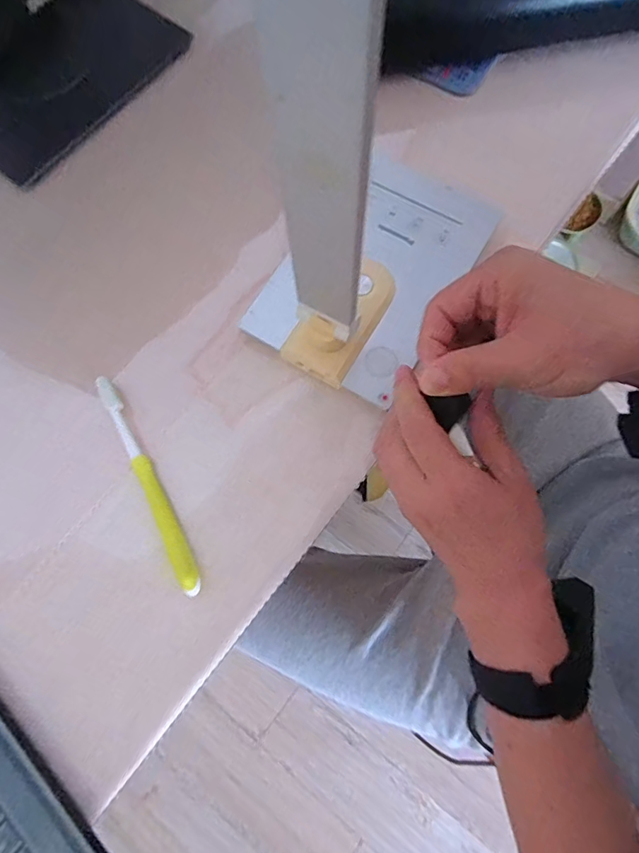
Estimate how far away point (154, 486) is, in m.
0.339
